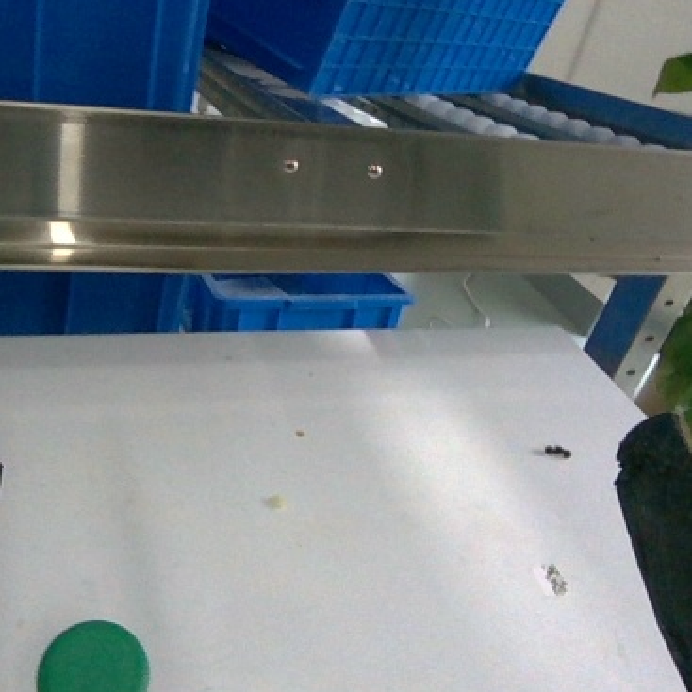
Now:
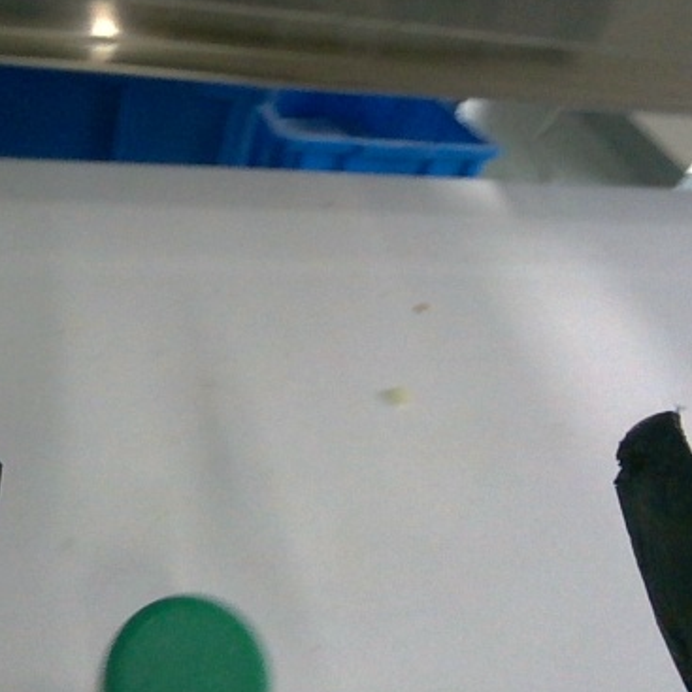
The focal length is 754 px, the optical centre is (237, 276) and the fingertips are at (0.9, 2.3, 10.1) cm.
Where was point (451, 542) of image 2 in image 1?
[312, 608]
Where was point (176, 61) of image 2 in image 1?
[103, 259]
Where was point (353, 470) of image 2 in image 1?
[238, 559]
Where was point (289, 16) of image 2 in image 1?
[182, 223]
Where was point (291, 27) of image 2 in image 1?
[186, 230]
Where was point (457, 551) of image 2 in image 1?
[316, 615]
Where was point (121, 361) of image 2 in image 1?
[60, 486]
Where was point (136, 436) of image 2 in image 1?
[70, 542]
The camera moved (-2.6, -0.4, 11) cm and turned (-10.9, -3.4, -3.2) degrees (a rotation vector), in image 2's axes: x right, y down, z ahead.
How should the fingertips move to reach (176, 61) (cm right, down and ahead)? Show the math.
In image 1: (103, 259)
Lens distortion: small
Without the rotation = (103, 259) rotated by (10.9, 3.4, 3.2) degrees = (151, 108)
Parallax in y = 108 - 61 = 47 px
Pixels from centre = 108 - 276 = -168 px
Depth = (focal length * move down - pixels from centre * move ahead) / parallax = (754 * (-0.4) - (-168) * 11) / 47 = (-301.6 - (-1848)) / 47 = 1546.4 / 47 = 32.9 cm
Right of the camera = (x - centre x) * depth / focal length = (176 - 237) * 32.9 / 754 = -2.7 cm
Down from the camera = (y - centre y) * depth / focal length = (61 - 276) * 32.9 / 754 = -9.4 cm
Offset = (right, down, depth) - fingertips = (-2.7, -9.4, 32.9) - (0.9, 2.3, 10.1) = (-3.6, -11.7, 22.8) cm
Between the fingers? no
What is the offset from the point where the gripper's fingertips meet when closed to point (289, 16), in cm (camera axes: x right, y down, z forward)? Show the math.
In image 1: (182, 223)
Lens distortion: small
Without the rotation = (182, 223) rotated by (10.9, 3.4, 3.2) degrees = (233, 74)
Parallax in y = 74 - 16 = 58 px
Pixels from centre = 74 - 276 = -202 px
Depth = (focal length * move down - pixels from centre * move ahead) / parallax = (754 * (-0.4) - (-202) * 11) / 58 = (-301.6 - (-2222)) / 58 = 1920.4 / 58 = 33.1 cm
Right of the camera = (x - centre x) * depth / focal length = (289 - 237) * 33.1 / 754 = 2.3 cm
Down from the camera = (y - centre y) * depth / focal length = (16 - 276) * 33.1 / 754 = -11.4 cm
Offset = (right, down, depth) - fingertips = (2.3, -11.4, 33.1) - (0.9, 2.3, 10.1) = (1.4, -13.7, 23.0) cm
Between the fingers? no
